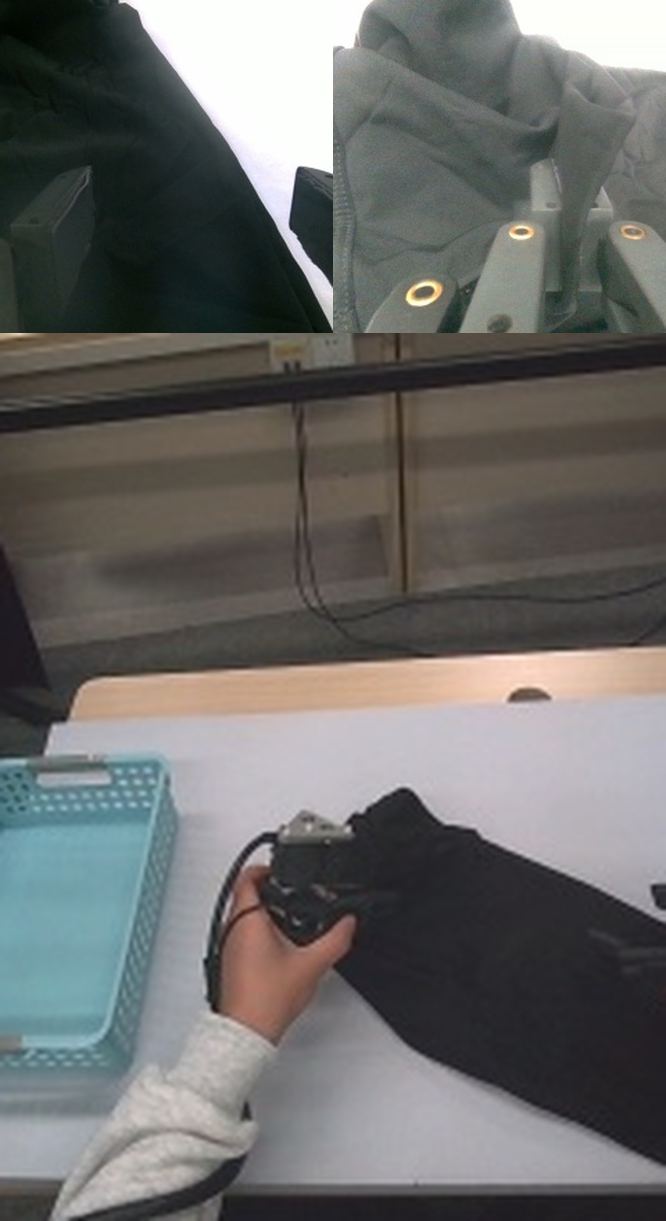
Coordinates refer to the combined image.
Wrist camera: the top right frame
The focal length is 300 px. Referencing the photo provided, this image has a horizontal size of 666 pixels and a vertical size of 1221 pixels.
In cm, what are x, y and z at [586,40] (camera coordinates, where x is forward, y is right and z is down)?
(24.3, 7.2, -10.4)

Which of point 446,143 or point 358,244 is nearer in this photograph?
point 358,244

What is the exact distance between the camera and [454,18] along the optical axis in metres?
0.17

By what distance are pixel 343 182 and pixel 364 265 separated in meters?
0.04

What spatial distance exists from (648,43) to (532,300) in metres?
0.28

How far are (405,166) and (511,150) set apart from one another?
0.05 m

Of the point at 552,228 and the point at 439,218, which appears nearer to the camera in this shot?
the point at 552,228

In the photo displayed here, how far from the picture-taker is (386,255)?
4.46 inches

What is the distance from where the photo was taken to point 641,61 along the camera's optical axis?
247 mm

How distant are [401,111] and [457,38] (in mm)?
55

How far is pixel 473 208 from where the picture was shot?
0.465 ft

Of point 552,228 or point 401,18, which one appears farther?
point 401,18

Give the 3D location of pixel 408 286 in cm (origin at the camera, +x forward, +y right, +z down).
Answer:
(6.1, -1.8, 2.3)

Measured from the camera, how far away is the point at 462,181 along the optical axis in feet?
0.49

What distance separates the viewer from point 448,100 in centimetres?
16.0

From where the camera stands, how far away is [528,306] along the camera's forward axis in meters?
0.05

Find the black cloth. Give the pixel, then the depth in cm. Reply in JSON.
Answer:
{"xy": [465, 172], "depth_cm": 15.1}

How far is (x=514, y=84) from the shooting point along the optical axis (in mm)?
178
